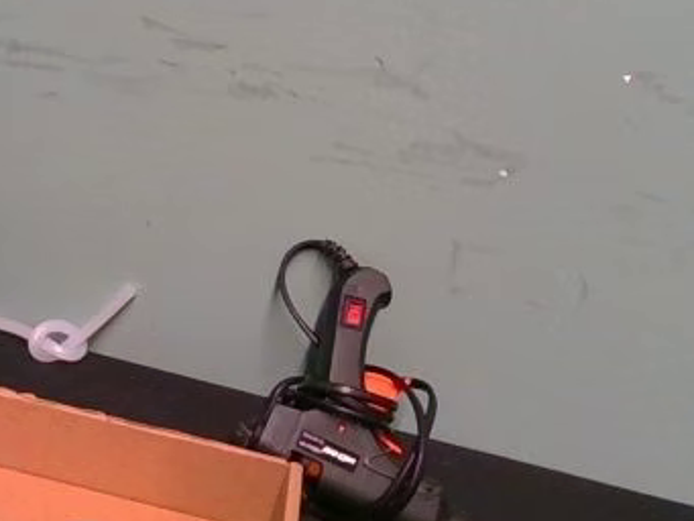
The depth of the spot at (273, 43) is 36.2 cm.
In camera coordinates, the spot at (184, 444) has a depth of 32.4 cm.
From where the picture was taken, the spot at (684, 155) is about 36.9 cm away.
The spot at (281, 275) sits 40.3 cm from the camera.
